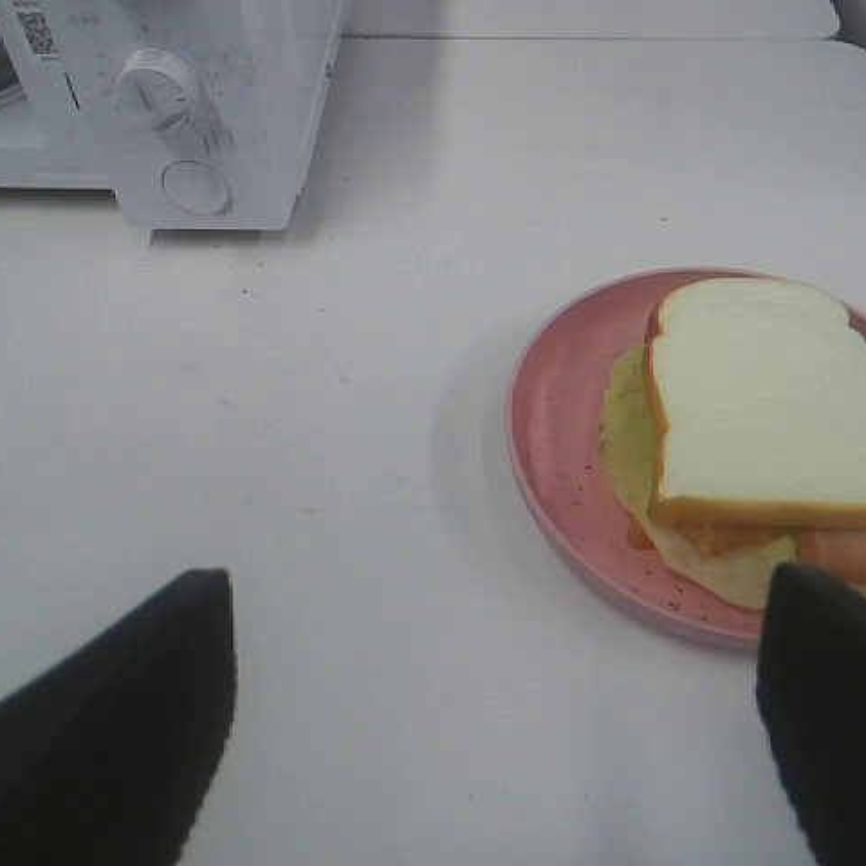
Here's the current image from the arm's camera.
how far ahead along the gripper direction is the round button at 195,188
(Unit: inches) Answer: 16.0
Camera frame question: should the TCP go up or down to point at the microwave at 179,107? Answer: up
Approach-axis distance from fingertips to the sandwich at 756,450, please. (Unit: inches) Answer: 9.4
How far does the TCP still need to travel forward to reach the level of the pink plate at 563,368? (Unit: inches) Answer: 12.9
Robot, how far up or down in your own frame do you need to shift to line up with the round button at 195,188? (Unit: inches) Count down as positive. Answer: -0.1
